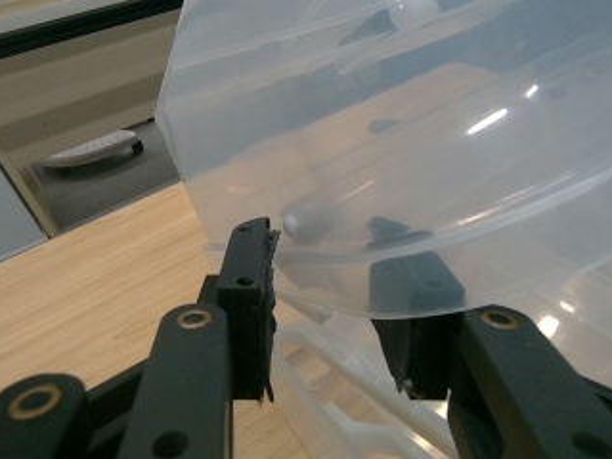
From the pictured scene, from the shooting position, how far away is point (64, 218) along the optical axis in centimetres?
149.8

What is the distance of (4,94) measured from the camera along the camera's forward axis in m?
1.086

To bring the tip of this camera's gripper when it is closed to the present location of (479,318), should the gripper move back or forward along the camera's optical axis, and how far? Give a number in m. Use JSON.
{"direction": "back", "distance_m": 0.038}

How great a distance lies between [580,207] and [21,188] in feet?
4.770

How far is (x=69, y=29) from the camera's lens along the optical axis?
0.848 meters

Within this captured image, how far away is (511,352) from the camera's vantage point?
2.58 inches

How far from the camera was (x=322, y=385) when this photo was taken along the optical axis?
0.272 meters

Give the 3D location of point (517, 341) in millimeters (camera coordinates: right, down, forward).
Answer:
(34, 18, 68)

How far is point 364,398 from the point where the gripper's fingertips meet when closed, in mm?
183

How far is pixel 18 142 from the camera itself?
3.790 ft

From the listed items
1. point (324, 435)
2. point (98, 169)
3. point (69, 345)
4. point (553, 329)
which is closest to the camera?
point (324, 435)

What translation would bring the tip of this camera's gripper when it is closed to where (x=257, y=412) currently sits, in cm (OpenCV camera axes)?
(-3.4, 11.1, 15.1)

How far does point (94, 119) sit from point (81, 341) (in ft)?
3.739

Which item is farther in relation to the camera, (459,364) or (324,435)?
(324,435)

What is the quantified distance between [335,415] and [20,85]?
1.288 meters

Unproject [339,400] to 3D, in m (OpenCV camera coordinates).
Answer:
(0.021, 0.108, 0.263)

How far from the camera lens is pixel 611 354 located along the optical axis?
28.0 centimetres

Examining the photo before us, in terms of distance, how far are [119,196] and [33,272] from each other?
1.284 m

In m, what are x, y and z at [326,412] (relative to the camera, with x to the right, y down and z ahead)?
(0.012, 0.113, 0.257)

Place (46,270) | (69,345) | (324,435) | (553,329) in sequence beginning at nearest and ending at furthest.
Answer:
(324,435)
(553,329)
(69,345)
(46,270)

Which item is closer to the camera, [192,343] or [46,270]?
[192,343]

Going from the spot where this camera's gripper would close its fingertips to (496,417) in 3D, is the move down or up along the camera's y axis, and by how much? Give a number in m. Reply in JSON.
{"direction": "down", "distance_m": 0.021}

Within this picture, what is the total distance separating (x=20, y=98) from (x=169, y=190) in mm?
964

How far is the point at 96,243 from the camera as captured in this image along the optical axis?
0.413 m

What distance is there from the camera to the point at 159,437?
48mm

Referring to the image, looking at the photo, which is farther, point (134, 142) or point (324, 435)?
point (134, 142)

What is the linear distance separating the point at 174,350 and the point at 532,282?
0.063 meters
